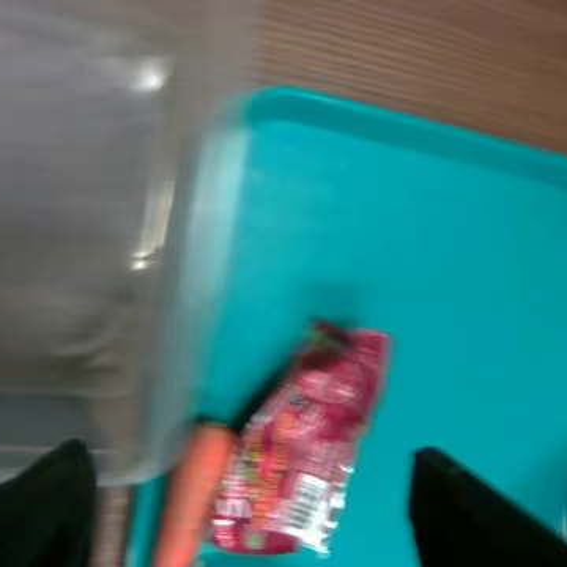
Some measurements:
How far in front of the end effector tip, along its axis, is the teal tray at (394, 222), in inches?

Approximately 8.3 inches.

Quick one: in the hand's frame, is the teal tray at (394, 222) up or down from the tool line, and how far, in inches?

Down: 1.0 inches.

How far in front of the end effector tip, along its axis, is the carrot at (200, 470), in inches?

Approximately 4.6 inches.

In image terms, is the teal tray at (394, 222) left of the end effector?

No.

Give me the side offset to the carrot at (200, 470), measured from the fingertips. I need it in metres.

Left: 0.026 metres.

